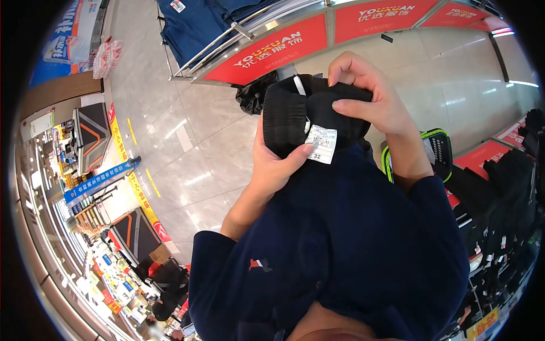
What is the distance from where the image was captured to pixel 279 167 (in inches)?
8.52

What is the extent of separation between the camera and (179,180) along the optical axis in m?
2.130

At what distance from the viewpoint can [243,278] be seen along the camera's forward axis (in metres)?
0.206

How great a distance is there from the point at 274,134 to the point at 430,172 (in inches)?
11.78

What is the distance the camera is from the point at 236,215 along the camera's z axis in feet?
1.085

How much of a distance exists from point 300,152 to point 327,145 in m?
0.033

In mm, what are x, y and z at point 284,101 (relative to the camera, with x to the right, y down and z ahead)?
(2, -78, 183)

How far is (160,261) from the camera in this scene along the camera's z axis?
9.623ft

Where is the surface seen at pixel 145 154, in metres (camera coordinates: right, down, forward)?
(-2.316, -0.287, 2.263)

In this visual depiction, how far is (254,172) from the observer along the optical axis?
25.1 centimetres

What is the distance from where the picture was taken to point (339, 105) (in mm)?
177

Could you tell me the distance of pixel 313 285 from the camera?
17.4 centimetres

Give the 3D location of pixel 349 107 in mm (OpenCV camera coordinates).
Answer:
(72, -70, 171)

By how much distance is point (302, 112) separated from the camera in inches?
7.09
